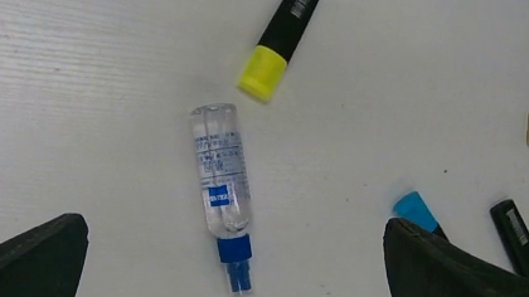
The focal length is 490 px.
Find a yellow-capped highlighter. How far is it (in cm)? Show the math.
Pixel: (276, 47)
Endpoints: (265, 28), (297, 44)
Apparent size = √((297 - 265)² + (44 - 28)²) = 36 px
Actual size ≈ 2.6 cm
Depth = focal length × actual size / apparent size = 490 × 2.6 / 36 = 35.4 cm
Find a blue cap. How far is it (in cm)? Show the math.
Pixel: (234, 249)
Endpoints: (233, 238), (242, 291)
Apparent size = √((242 - 233)² + (291 - 238)²) = 54 px
Actual size ≈ 3.7 cm
Depth = focal length × actual size / apparent size = 490 × 3.7 / 54 = 33.6 cm
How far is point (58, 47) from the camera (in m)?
0.325
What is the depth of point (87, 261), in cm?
31.9
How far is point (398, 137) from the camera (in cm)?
40.4
